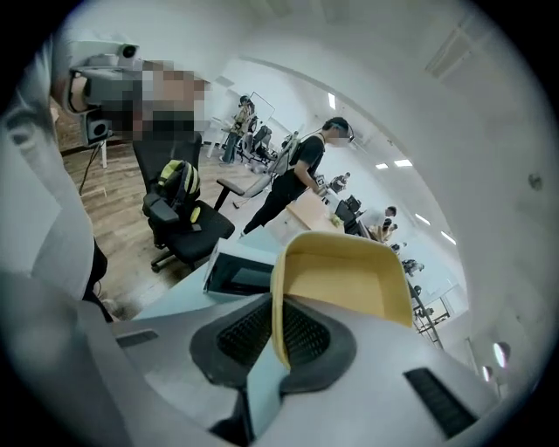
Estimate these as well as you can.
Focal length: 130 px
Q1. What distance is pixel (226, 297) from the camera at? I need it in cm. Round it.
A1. 41 cm

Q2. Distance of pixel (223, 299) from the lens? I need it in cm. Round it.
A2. 39 cm

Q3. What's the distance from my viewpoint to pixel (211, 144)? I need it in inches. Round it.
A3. 97 in

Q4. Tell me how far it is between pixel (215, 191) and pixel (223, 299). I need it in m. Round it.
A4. 1.90 m

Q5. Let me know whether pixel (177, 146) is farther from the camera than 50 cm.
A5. yes

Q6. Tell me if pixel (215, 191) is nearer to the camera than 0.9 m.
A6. no

